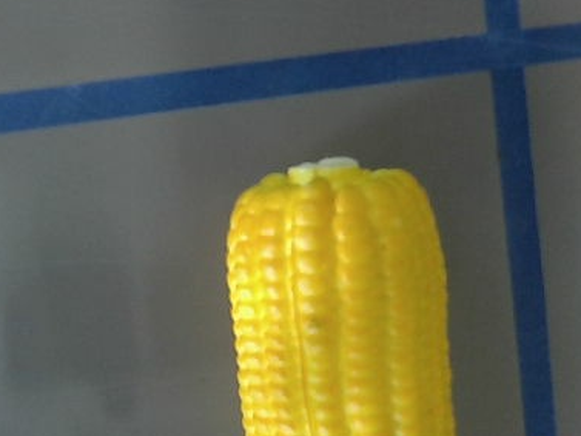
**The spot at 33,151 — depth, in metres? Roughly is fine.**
Roughly 0.18 m.

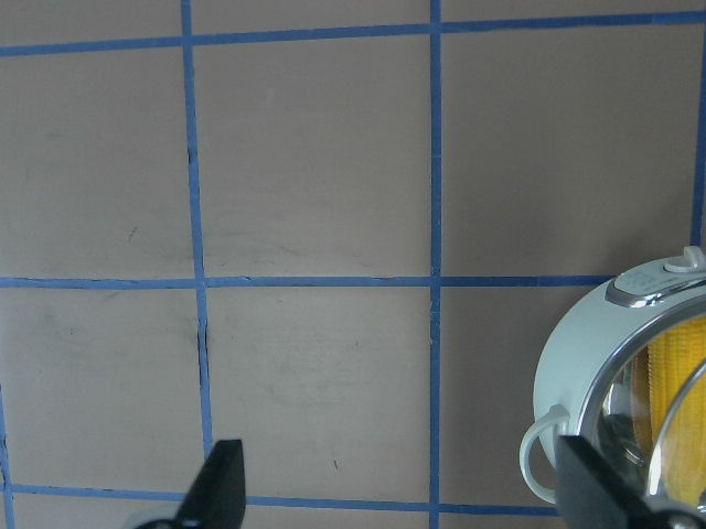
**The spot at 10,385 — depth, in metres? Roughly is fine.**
Roughly 0.56 m.

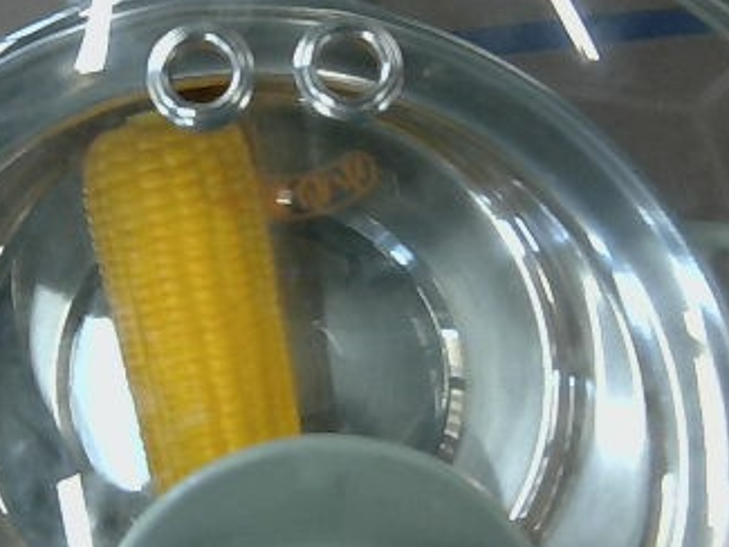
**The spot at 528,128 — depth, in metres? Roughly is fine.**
Roughly 0.23 m.

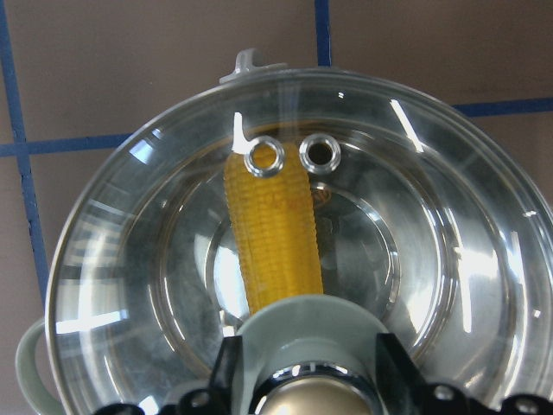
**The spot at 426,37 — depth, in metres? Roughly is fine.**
Roughly 0.29 m.

